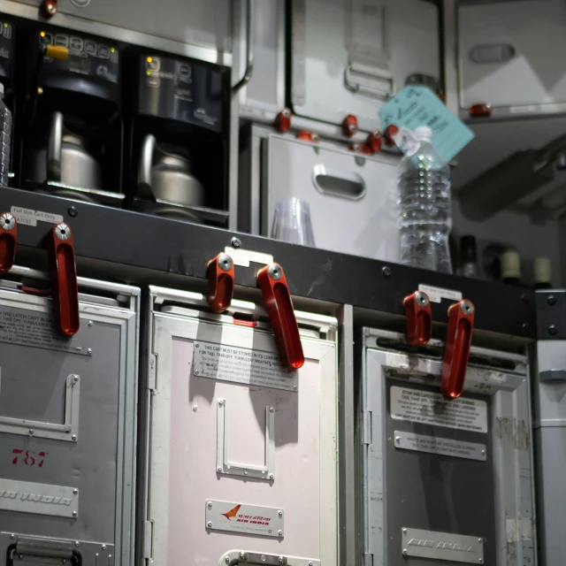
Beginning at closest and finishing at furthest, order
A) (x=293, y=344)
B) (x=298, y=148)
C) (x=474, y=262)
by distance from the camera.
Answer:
(x=293, y=344) < (x=298, y=148) < (x=474, y=262)

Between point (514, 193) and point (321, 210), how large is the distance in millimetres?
945

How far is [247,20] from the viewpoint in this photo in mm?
2732

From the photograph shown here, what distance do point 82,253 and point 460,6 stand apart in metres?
1.58

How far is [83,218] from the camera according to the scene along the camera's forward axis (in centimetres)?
226

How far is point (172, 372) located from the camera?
227cm

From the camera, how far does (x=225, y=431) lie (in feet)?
7.51

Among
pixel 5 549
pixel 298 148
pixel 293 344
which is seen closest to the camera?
pixel 5 549

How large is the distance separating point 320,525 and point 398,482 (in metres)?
0.24

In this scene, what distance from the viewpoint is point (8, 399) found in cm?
209

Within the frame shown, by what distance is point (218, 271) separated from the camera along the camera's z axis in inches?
92.7

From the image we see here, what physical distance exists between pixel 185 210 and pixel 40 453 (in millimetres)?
713

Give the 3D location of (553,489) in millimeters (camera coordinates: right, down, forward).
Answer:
(659, 503, 2658)

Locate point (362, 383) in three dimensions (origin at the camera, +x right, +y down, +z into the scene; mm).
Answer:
(182, 230, 2504)

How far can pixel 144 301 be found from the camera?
93.9 inches

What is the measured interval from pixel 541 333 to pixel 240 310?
831 millimetres

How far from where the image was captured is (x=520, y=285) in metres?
3.50

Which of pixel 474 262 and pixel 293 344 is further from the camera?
pixel 474 262

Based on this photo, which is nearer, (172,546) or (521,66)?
(172,546)

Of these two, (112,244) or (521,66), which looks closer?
(112,244)

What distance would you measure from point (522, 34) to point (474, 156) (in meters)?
0.40

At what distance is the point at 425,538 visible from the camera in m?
2.48

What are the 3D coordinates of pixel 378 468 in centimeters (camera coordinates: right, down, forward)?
(22, 42, 247)
